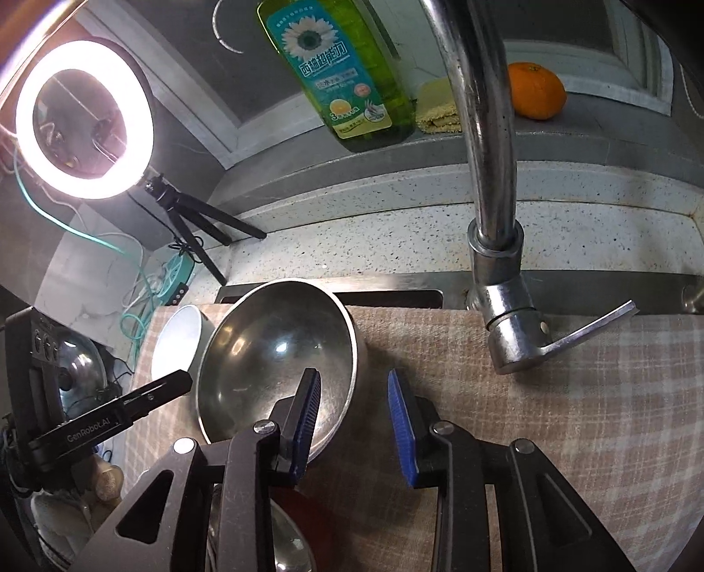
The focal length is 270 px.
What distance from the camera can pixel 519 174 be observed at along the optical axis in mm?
223

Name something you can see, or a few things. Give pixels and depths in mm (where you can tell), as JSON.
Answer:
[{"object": "white bowl", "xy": [176, 343], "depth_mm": 269}, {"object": "large steel bowl", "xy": [273, 365], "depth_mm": 213}, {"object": "chrome faucet", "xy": [493, 189], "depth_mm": 104}, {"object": "small red-sided steel bowl", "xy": [286, 545]}]

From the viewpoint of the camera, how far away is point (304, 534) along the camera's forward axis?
0.126 m

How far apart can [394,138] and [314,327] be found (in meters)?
0.206

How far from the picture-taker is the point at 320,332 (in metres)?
0.196

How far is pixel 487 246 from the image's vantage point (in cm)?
14.1

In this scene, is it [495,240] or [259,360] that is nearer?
[495,240]

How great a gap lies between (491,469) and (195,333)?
0.932 ft

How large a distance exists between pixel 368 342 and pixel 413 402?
13.2 centimetres

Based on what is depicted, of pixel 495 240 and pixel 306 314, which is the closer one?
pixel 495 240

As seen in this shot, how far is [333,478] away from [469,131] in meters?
0.239

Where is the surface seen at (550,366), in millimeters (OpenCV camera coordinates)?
(140, 44, 152)

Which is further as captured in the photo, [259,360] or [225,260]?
[225,260]

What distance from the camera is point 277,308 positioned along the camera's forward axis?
0.698 ft

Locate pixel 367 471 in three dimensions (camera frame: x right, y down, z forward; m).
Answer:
(0.011, 0.126, 0.178)

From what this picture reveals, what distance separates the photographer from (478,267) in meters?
0.161

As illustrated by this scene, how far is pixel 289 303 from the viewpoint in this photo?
0.681 ft

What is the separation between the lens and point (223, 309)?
1.111ft
